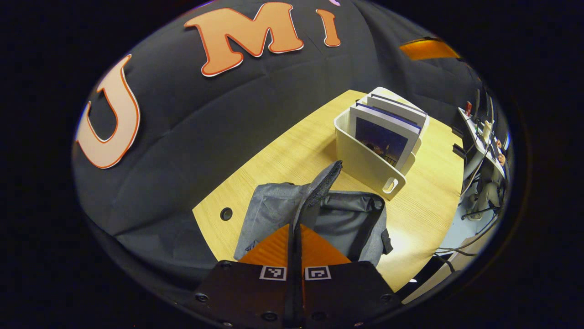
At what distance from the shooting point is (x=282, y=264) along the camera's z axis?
0.241ft

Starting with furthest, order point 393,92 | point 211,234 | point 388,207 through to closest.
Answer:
point 393,92 > point 211,234 > point 388,207

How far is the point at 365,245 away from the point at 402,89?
1290 mm

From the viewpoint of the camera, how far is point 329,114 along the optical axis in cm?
64.6

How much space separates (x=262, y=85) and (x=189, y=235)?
2.559ft

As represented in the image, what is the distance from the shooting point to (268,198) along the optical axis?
422 mm

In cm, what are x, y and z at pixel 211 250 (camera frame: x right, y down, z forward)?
(-28.5, 33.7, 38.5)

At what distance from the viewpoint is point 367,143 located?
0.323 meters

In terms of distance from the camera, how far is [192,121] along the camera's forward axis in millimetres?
314

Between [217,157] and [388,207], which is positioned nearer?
[388,207]

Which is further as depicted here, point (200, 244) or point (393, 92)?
point (393, 92)

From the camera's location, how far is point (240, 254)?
1.062ft

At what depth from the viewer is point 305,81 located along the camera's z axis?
19.80 inches

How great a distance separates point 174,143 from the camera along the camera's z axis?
1.018 ft

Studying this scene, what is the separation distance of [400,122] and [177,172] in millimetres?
614

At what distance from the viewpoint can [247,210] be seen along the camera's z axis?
422 millimetres

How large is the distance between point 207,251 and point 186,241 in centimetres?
14.8

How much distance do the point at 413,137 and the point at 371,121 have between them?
3.93 inches

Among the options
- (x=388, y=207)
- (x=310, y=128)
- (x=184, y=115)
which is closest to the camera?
(x=184, y=115)

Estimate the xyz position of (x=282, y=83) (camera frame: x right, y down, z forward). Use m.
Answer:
(-0.032, -0.336, 0.438)

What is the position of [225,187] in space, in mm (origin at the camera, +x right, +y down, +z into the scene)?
(-265, 90, 537)

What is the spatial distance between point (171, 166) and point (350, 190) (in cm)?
56.0

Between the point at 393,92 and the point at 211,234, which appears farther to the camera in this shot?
the point at 393,92
